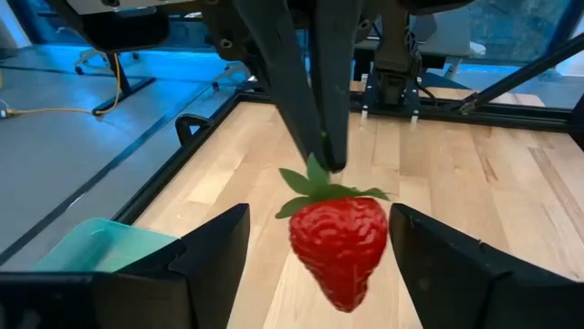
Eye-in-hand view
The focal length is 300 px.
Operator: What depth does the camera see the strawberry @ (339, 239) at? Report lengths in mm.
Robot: approx. 91 mm
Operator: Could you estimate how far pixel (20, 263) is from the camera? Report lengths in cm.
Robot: approx. 146.5 cm
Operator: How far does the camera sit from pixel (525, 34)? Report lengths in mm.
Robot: approx. 3011 mm
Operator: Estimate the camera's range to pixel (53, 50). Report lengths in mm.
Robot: approx. 4146 mm
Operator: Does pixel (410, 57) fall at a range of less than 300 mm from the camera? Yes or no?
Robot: no
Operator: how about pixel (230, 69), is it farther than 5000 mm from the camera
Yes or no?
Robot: no
